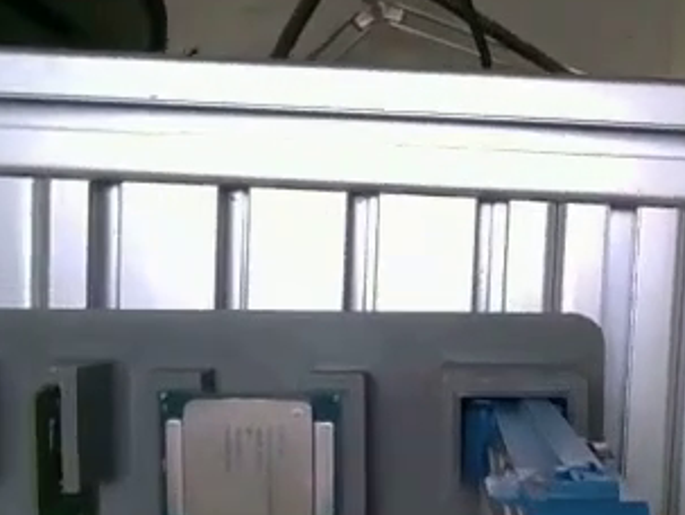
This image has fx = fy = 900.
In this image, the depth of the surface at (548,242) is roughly 26.9 centimeters.
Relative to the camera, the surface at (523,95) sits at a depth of 27.2 centimeters.
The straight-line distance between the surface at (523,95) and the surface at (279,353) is 10.7 centimeters.
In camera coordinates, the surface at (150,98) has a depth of 28.8 centimeters.
